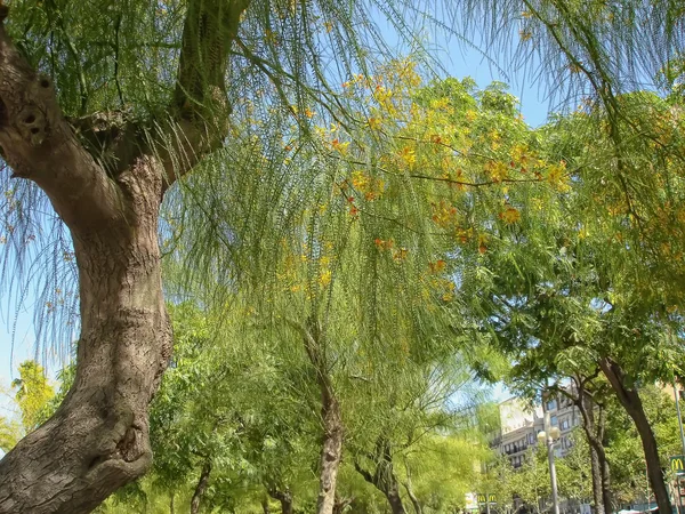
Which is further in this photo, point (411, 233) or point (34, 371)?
point (34, 371)

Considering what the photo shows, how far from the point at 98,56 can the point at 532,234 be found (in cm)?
163

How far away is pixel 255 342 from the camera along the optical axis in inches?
136

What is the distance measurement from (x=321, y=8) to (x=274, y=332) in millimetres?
1468

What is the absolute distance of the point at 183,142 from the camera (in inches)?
85.0

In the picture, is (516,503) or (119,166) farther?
(516,503)

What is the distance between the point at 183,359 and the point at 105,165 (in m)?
9.04

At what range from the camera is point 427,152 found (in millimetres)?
2557

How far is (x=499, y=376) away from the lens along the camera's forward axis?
482 inches

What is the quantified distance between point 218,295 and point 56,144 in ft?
2.13

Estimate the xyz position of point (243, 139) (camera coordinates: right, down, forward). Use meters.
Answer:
(-0.25, -0.29, 2.01)

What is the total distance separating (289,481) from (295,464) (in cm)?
285

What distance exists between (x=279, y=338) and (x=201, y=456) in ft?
34.1

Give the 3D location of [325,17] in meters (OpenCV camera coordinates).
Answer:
(-0.04, -0.56, 1.86)

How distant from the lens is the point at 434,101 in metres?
2.72

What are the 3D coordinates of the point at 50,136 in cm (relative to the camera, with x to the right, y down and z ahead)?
(-72, -30, 197)

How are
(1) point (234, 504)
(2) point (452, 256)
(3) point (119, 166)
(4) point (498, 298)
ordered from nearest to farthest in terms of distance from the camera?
(3) point (119, 166) < (2) point (452, 256) < (4) point (498, 298) < (1) point (234, 504)

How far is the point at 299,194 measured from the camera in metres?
1.98

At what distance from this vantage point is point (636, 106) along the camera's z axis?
240 centimetres

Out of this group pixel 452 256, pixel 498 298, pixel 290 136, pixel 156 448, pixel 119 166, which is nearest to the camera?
pixel 290 136

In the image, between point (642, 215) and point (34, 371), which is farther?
point (34, 371)

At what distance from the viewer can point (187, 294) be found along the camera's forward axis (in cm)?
282

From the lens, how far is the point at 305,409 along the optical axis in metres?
8.79
